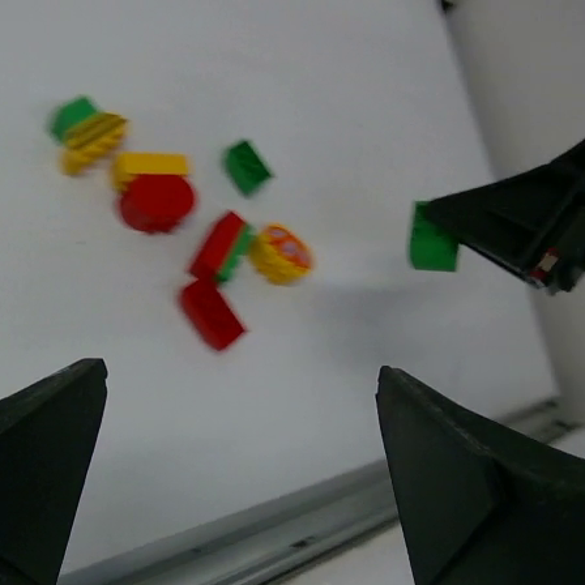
[request] If the arm must stay on the far side of the green lego brick near (246, 169) from the yellow brick near (129, 163), which side of the green lego brick near (246, 169) should it be on, left or right?
[reply] Right.
[request] If a pan meant to centre the yellow brick near (129, 163) went the wrong way, which edge of the view would the yellow brick near (129, 163) drift toward, left or right?
[reply] Left.
